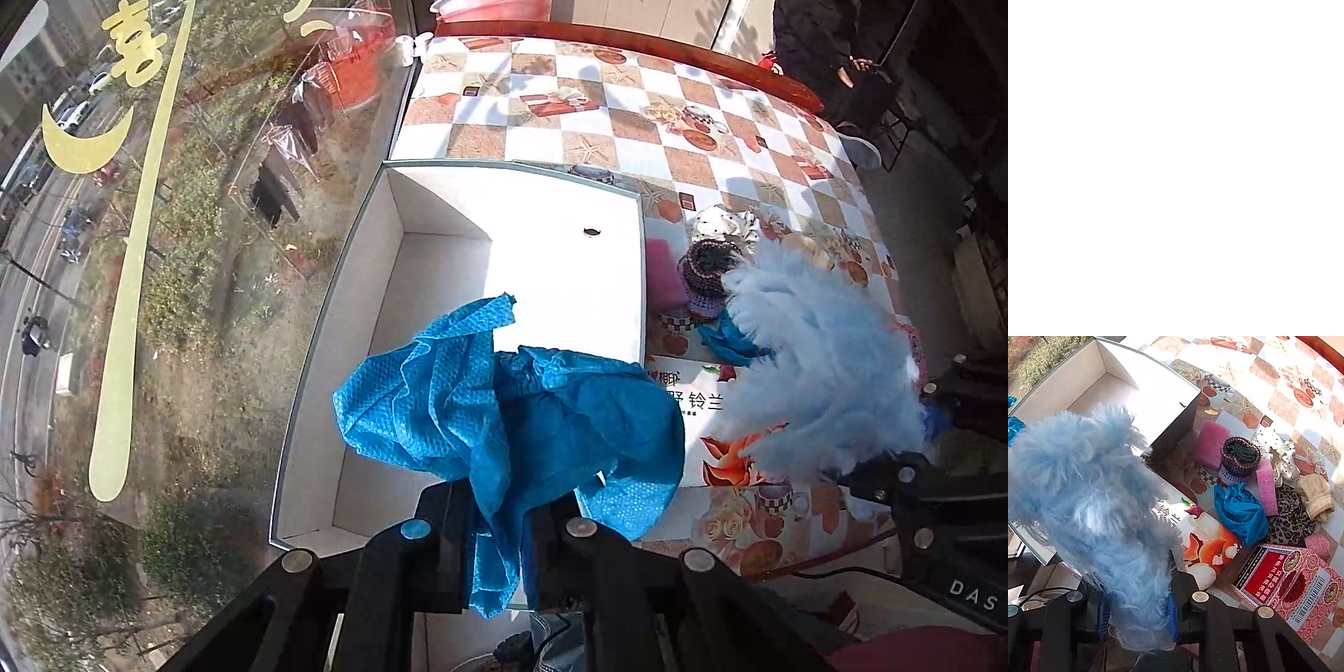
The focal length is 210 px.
How far do you reckon the fluffy pale-blue duster at (1089, 491) is from the table at (1269, 366) (cm)?
=> 47
camera to point (1038, 500) distance pls
(Unit: cm)
=> 7
I'm trying to tell which is farther from the camera, the fluffy pale-blue duster at (1089, 491) or the knitted pouch at (1240, 458).
=> knitted pouch
How far is the cream sock at (1315, 495) from me, looking through this camera (cm)?
=> 28
Hey, which is nearer the camera, point (1059, 438) or the table at (1269, 366)?
=> point (1059, 438)
Which is the more distant of point (1080, 470) and point (1286, 487)?
=> point (1286, 487)
